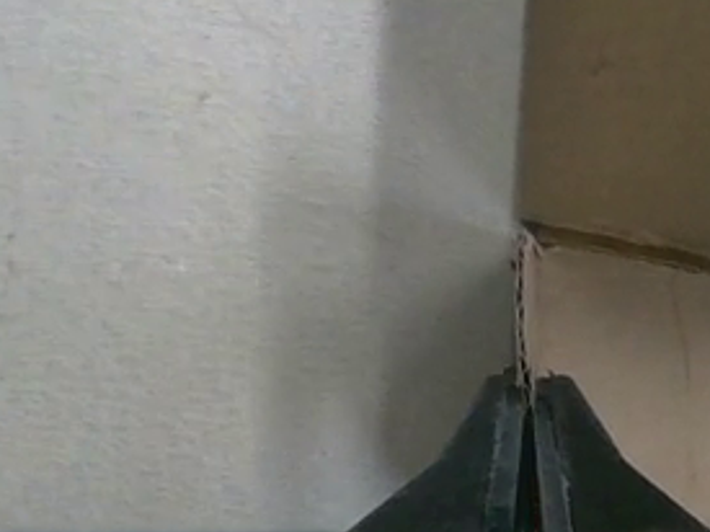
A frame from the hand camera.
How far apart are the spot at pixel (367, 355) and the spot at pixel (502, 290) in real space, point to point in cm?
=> about 2.4 centimetres
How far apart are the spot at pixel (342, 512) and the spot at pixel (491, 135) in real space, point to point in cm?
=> about 6.4 centimetres
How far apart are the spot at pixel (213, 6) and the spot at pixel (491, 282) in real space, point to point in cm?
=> about 6.1 centimetres
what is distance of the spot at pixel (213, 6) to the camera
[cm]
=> about 16.7 centimetres
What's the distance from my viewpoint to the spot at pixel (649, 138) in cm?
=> about 13.9 centimetres
